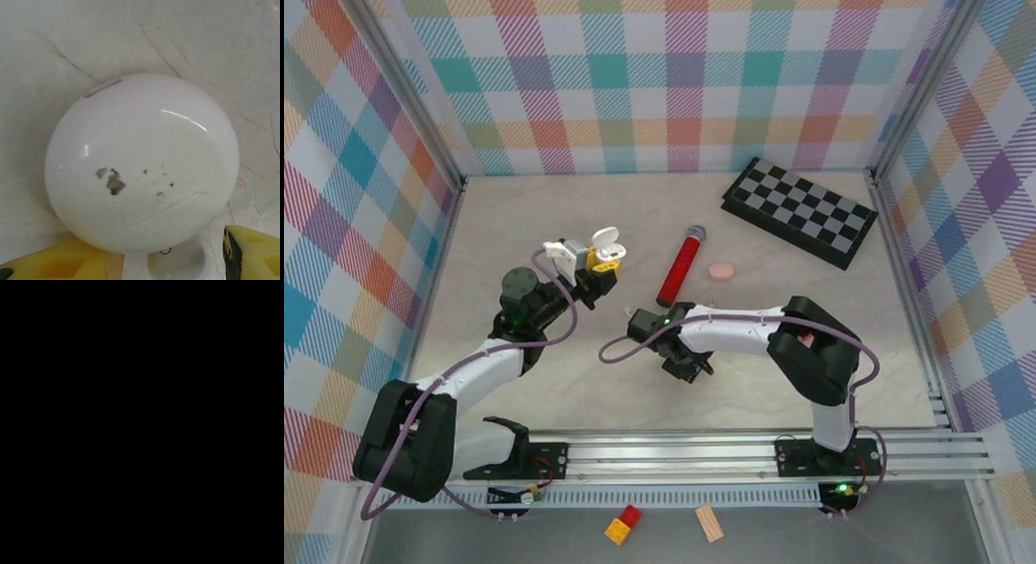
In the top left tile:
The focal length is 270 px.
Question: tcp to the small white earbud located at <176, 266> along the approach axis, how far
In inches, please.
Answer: 0.3 inches

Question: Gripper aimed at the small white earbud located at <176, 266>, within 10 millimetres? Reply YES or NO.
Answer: NO

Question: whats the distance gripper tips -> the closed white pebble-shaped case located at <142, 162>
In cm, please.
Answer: 4.5 centimetres

